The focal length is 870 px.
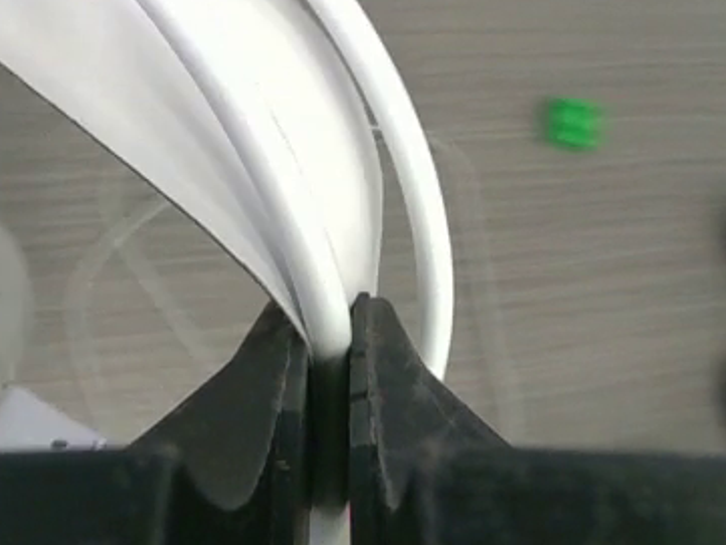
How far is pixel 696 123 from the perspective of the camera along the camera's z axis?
661 millimetres

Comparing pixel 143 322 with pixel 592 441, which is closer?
pixel 143 322

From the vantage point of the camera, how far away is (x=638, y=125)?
0.64m

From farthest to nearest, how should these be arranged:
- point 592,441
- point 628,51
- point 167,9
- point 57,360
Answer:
point 628,51
point 592,441
point 57,360
point 167,9

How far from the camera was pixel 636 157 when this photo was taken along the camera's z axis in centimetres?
63.7

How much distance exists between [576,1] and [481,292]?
0.780 feet

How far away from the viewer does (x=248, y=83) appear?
109 millimetres

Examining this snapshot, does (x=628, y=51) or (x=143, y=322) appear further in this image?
(x=628, y=51)

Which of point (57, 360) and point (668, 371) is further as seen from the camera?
point (668, 371)

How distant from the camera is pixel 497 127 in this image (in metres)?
0.60

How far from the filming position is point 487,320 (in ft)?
1.90

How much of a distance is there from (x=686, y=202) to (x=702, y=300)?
0.07m

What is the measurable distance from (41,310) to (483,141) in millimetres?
306

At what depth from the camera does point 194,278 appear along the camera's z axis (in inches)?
20.30

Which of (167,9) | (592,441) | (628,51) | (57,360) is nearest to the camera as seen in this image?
(167,9)

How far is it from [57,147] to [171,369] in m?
0.14

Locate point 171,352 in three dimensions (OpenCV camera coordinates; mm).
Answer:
(-111, 46, 506)

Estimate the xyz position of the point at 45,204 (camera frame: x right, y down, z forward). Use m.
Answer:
(-0.183, -0.039, 0.492)

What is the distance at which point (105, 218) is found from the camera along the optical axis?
0.50 m

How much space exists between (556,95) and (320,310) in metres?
0.54

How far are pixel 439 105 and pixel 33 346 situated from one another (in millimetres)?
301

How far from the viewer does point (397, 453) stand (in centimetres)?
7.9

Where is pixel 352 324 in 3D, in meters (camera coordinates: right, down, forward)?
(-0.002, 0.007, 0.122)
